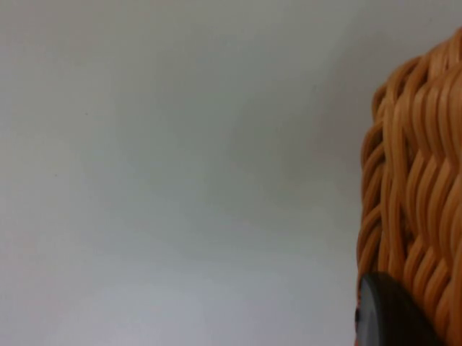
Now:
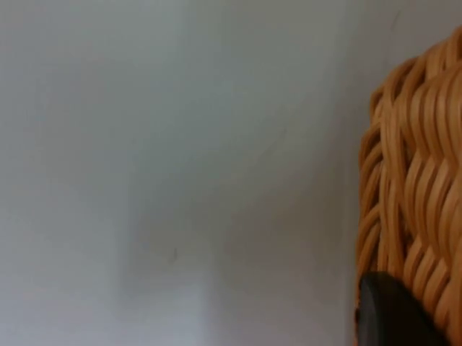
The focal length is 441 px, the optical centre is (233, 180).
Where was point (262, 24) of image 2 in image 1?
[363, 13]
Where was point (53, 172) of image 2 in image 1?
[272, 43]
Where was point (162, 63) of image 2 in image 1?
[321, 15]
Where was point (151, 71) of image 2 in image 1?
[317, 16]
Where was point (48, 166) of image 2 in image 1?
[271, 40]
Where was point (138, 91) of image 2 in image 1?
[310, 23]
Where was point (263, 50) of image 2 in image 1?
[361, 24]
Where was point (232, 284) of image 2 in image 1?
[324, 125]
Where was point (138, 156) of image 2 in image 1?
[302, 50]
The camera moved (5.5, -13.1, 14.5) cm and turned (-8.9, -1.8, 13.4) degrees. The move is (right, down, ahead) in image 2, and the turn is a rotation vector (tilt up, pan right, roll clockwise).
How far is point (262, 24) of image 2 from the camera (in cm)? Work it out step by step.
In image 1: (363, 13)
Lens distortion: small
With the camera's turn undone = (363, 13) rotated by (8.9, 1.8, -13.4) degrees = (335, -103)
Parallax in y = -103 − 24 = -127 px
Pixels from centre = -103 − 180 = -283 px
Depth = (focal length × move down − pixels from centre × move ahead) ÷ parallax = (441 × (-13.1) − (-283) × 14.5) ÷ (-127) = (-5777.1 − (-4103.5)) ÷ (-127) = -1673.6 ÷ (-127) = 13.2 cm
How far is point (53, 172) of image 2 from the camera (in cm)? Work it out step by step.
In image 1: (272, 43)
Lens distortion: small
With the camera's turn undone = (272, 43) rotated by (8.9, 1.8, -13.4) degrees = (245, -44)
Parallax in y = -44 − 172 = -216 px
Pixels from centre = -44 − 180 = -224 px
Depth = (focal length × move down − pixels from centre × move ahead) ÷ parallax = (441 × (-13.1) − (-224) × 14.5) ÷ (-216) = (-5777.1 − (-3248)) ÷ (-216) = -2529.1 ÷ (-216) = 11.7 cm
